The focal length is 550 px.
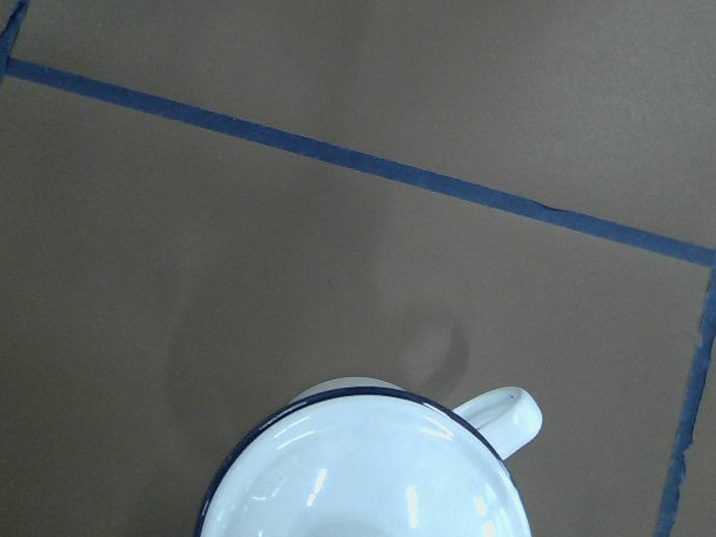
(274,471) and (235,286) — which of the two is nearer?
(274,471)

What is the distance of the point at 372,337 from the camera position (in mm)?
278

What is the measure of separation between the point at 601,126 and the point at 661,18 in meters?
0.07

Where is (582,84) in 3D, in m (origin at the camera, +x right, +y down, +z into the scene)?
(0.120, -0.099, 0.293)

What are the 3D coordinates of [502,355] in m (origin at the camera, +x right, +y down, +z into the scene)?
(0.074, 0.045, 0.279)

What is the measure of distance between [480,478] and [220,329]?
15.4 cm

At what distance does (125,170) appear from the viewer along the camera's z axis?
28.1 centimetres

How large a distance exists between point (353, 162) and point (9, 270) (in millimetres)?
183

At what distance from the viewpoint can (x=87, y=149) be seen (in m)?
0.28

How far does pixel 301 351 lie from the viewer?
27.6 centimetres

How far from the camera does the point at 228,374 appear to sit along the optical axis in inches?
10.78

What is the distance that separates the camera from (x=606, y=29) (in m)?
0.30

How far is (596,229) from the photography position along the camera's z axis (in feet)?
0.94

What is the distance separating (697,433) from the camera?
27.9 centimetres

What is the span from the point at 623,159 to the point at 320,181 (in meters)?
0.16

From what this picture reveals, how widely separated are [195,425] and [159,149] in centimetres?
14.2

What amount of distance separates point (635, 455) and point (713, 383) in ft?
0.18

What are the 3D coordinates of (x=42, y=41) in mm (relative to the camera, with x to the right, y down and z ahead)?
(-165, -119, 286)

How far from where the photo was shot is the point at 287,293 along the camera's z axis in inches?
10.96

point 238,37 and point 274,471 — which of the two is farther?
point 238,37
